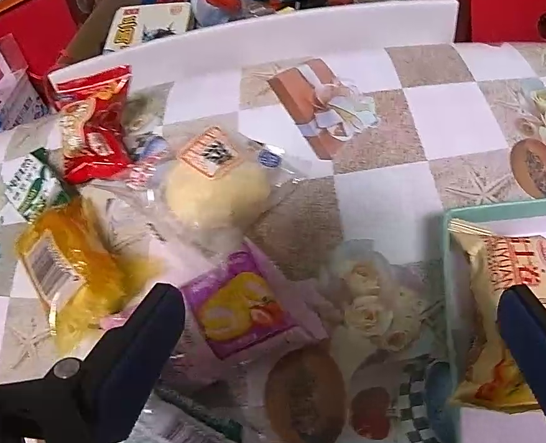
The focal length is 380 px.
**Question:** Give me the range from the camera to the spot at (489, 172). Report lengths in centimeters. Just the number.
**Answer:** 21.7

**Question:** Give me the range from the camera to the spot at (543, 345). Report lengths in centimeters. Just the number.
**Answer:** 7.2

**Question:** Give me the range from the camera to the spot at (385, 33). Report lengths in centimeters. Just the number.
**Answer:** 29.6

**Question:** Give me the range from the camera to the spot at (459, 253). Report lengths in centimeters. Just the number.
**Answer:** 16.9

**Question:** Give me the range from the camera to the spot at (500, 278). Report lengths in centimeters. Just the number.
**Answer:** 14.2

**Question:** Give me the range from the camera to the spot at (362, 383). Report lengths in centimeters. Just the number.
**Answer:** 17.2

